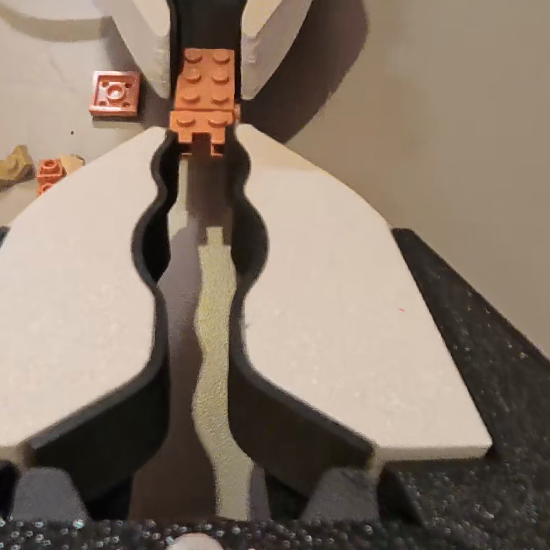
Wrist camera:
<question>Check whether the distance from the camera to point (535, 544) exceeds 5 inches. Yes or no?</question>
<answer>No.</answer>
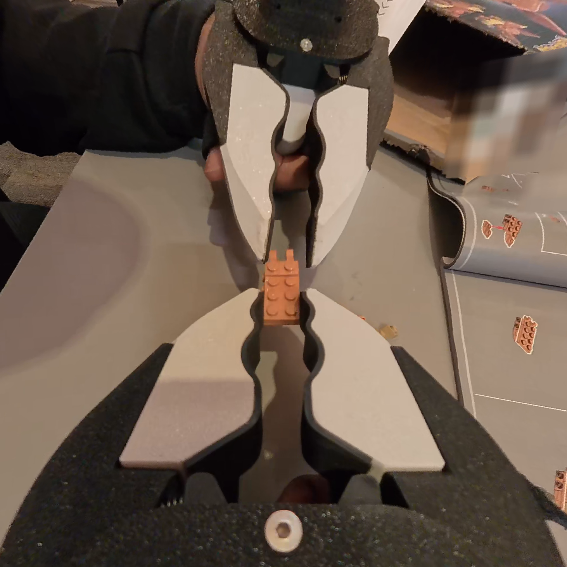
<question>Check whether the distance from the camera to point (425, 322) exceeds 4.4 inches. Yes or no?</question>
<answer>Yes.</answer>
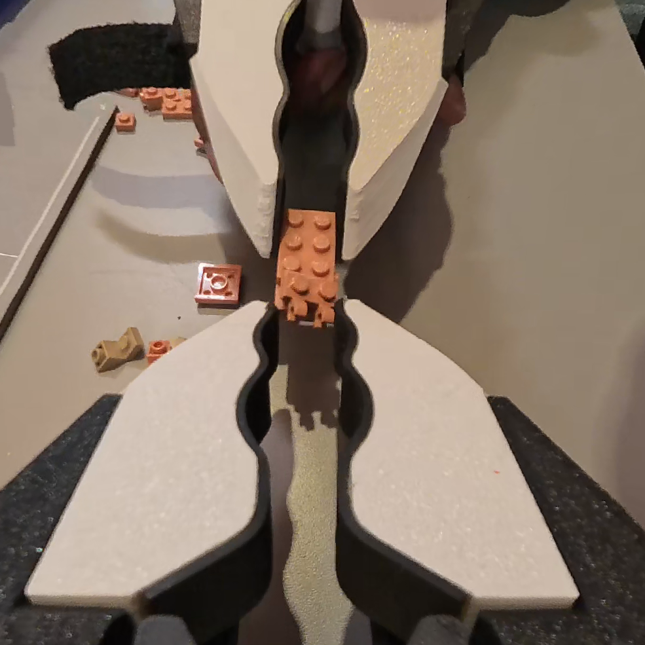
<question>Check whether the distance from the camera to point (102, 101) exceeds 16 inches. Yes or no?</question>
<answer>No.</answer>
